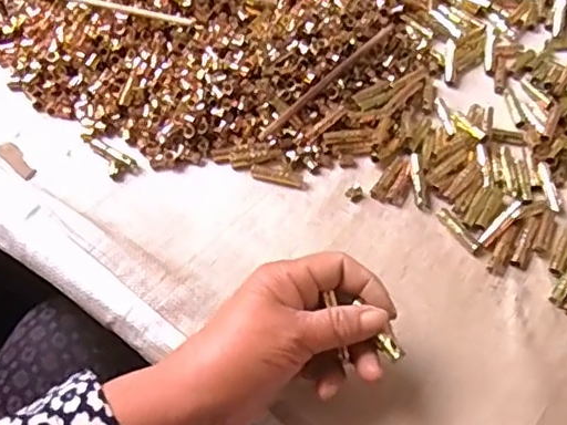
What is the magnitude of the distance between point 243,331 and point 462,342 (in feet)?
0.523

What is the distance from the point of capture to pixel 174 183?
470 mm

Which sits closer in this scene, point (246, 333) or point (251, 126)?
point (246, 333)

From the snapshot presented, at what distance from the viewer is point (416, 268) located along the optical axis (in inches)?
17.04

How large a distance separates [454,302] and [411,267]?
0.038 m

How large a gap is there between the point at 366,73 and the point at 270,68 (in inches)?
3.28

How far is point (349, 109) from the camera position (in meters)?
0.496

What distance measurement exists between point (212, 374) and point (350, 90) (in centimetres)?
28.6

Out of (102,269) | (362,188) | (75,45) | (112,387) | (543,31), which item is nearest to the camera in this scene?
(112,387)

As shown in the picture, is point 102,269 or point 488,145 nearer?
point 102,269

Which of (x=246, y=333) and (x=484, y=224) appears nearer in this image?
(x=246, y=333)

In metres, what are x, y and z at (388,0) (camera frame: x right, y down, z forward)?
(0.095, -0.193, 0.562)

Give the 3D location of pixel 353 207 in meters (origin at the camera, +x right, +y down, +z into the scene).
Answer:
(0.052, -0.004, 0.459)

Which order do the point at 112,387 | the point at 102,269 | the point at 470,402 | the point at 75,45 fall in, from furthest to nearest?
1. the point at 75,45
2. the point at 102,269
3. the point at 470,402
4. the point at 112,387

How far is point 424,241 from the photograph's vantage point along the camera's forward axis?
445 millimetres

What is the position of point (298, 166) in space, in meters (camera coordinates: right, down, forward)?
(0.012, -0.035, 0.477)

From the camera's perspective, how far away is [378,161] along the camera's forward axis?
1.563 ft

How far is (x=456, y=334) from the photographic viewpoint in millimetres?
398

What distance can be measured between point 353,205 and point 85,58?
0.833 feet

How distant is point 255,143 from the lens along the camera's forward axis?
48.3 centimetres

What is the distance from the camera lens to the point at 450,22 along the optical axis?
588 mm

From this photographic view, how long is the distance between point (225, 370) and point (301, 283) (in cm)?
6.2

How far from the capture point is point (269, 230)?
1.462 ft
